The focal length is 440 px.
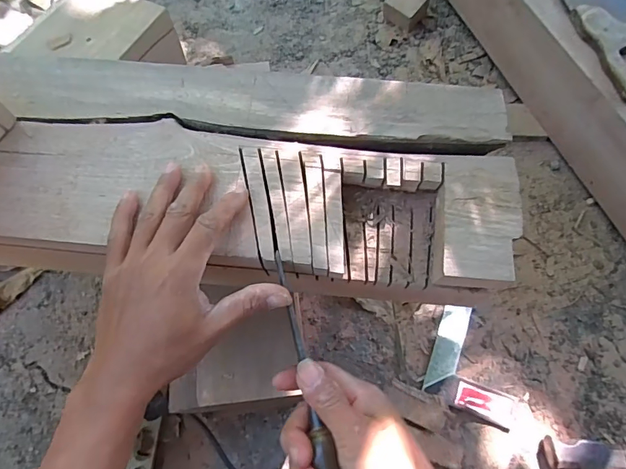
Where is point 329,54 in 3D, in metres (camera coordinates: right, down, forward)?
(0.033, -0.349, 0.838)

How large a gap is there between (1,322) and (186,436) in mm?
334

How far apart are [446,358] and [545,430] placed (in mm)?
150

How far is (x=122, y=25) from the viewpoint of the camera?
0.680 metres

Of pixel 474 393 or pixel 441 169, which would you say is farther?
pixel 474 393

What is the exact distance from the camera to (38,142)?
377mm

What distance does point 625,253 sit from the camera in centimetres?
65.9

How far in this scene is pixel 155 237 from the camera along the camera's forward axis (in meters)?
0.324

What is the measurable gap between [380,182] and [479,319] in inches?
14.21

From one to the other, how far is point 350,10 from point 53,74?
650mm

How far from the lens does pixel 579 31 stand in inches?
24.77

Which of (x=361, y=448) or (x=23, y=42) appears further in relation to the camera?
(x=23, y=42)

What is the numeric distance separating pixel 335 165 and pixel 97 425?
0.250 metres

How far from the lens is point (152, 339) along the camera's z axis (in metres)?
0.299

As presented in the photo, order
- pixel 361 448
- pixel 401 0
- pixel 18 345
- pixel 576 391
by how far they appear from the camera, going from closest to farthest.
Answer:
pixel 361 448, pixel 576 391, pixel 18 345, pixel 401 0

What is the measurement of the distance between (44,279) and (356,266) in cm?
53.7

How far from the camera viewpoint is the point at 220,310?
1.046 ft

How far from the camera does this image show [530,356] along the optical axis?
611mm

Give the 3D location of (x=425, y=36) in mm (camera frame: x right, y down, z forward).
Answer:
(219, -386, 840)

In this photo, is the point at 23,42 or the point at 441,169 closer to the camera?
the point at 441,169

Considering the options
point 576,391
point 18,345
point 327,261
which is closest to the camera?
point 327,261

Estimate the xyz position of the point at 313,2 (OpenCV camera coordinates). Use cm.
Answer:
(0.1, -47.4, 88.5)

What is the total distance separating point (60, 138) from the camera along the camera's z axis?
37.7 cm
